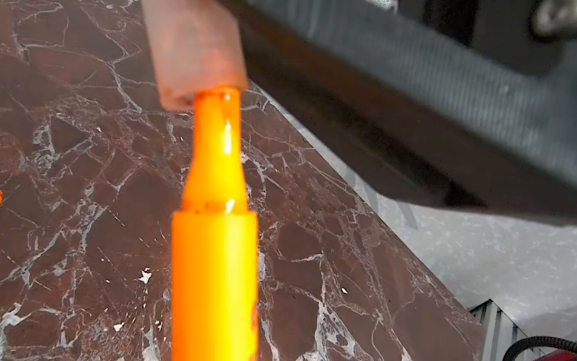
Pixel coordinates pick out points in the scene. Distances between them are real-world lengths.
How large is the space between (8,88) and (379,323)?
1.490 ft

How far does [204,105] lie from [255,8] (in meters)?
0.016

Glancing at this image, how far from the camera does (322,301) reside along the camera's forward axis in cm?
44.2

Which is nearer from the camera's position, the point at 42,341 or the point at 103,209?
the point at 42,341

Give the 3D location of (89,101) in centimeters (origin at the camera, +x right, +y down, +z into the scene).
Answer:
(-21.7, -8.0, 41.7)

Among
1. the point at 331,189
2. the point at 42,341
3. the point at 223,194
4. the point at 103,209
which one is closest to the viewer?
the point at 223,194

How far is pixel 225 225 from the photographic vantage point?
0.063m

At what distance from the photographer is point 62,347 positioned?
24.5 cm

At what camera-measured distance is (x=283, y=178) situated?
0.554 metres

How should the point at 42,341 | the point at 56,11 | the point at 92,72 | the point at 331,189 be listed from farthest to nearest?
1. the point at 331,189
2. the point at 56,11
3. the point at 92,72
4. the point at 42,341

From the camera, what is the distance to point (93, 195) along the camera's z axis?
0.340 m

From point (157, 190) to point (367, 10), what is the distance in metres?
0.364

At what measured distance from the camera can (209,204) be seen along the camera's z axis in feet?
0.209

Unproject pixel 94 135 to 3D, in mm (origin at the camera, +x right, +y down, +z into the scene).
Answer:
(-199, -43, 390)

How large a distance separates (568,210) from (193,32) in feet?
0.204

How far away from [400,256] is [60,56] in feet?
1.659

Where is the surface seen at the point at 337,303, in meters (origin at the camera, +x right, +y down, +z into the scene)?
(0.049, 0.127, 0.456)

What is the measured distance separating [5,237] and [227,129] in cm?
28.3

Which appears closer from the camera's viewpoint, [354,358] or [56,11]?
[354,358]

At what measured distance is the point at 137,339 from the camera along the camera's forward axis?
283 millimetres

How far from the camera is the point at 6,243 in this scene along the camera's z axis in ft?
0.868

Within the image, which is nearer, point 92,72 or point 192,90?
point 192,90

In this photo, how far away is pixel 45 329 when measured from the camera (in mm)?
246
